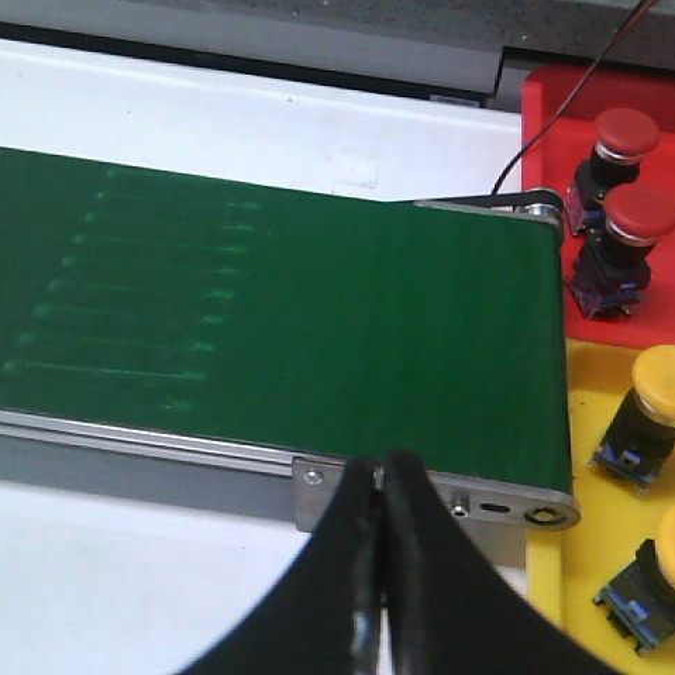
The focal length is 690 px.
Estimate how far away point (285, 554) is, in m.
0.317
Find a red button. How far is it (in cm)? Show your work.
Pixel: (626, 131)
Endpoints: (596, 132), (658, 132)
Apparent size = 658 − 596 = 62 px
True size ≈ 3.4 cm
Distance from the camera = focal length × true size ÷ apparent size = 690 × 3.4 ÷ 62 = 37.8 cm
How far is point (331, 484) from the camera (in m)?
0.281
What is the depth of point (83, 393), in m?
0.281
